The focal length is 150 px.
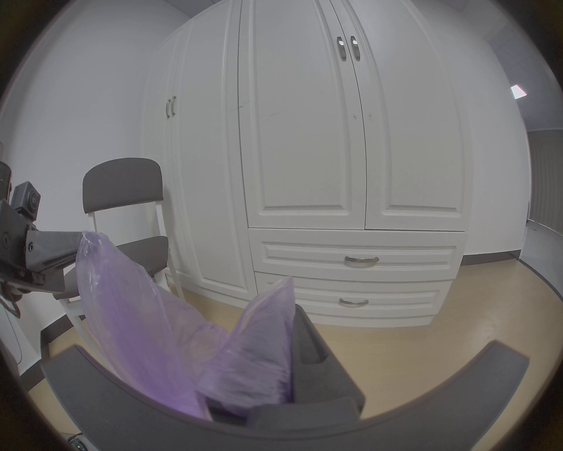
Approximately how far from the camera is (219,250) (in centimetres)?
63.5

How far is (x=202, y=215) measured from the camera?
24.24 inches

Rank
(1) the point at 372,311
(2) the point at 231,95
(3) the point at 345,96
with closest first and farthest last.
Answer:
1. (3) the point at 345,96
2. (2) the point at 231,95
3. (1) the point at 372,311

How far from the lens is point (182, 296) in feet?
2.18

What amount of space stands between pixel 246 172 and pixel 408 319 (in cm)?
86.2

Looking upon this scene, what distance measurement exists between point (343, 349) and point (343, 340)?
0.140 ft

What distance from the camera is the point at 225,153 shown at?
1.656ft

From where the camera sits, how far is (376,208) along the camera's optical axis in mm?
405

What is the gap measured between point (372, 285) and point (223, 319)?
680mm

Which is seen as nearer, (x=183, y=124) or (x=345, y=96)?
(x=345, y=96)

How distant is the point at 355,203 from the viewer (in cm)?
42.2

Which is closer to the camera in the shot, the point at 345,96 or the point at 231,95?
the point at 345,96

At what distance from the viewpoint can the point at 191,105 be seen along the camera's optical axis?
49.1 cm

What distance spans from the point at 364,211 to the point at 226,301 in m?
0.77

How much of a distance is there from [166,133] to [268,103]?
0.56 m

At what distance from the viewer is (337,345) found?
478 mm

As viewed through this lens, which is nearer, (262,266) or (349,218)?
(349,218)

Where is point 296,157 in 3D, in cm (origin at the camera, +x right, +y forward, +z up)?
(4.7, 43.9, 20.8)

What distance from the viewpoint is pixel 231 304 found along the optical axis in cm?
73.2

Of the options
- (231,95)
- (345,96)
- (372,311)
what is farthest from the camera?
(372,311)

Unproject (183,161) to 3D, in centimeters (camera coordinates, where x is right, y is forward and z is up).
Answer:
(-43.8, 57.5, 28.8)

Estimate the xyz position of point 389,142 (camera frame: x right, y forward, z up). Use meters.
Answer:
(0.307, 0.343, 0.237)

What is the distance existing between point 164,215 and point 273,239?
65.0 centimetres
